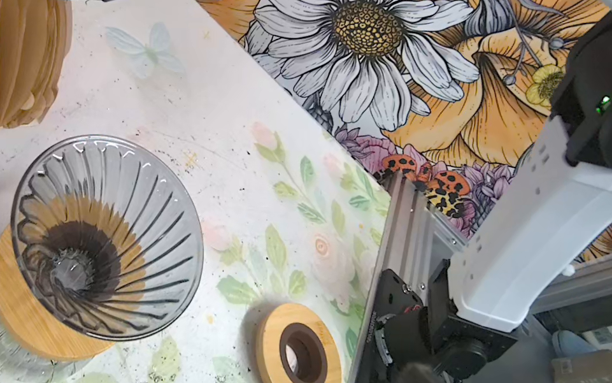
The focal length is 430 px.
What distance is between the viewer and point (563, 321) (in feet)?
2.880

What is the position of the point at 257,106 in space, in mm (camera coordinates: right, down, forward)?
(-76, -120, 640)

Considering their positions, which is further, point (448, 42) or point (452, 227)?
point (452, 227)

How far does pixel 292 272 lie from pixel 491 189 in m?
0.415

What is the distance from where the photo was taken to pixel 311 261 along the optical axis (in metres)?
0.572

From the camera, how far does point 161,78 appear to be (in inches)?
20.80

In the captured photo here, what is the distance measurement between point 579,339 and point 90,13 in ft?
3.000

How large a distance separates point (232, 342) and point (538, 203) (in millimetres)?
282

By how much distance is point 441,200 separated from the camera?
84.0 cm

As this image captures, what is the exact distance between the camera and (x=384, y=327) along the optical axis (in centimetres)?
58.1

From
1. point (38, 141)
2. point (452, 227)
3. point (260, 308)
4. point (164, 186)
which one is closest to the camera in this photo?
point (164, 186)

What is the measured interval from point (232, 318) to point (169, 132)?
0.703 feet

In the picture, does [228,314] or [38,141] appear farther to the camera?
[228,314]

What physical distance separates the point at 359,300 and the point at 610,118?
14.19 inches

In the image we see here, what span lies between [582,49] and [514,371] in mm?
544

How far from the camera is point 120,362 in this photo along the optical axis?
1.159 ft

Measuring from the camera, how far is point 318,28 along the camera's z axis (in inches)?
28.06

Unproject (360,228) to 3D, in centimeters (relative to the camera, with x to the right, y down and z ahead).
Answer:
(6.8, 4.7, 67.2)

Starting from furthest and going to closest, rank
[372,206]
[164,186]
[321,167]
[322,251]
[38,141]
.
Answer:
[372,206] > [321,167] > [322,251] > [38,141] > [164,186]

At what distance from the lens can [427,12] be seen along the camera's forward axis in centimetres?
66.5

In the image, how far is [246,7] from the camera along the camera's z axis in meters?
0.720

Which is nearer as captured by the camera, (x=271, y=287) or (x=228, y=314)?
(x=228, y=314)

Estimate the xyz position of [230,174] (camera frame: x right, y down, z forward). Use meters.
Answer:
(-0.099, -0.020, 0.540)
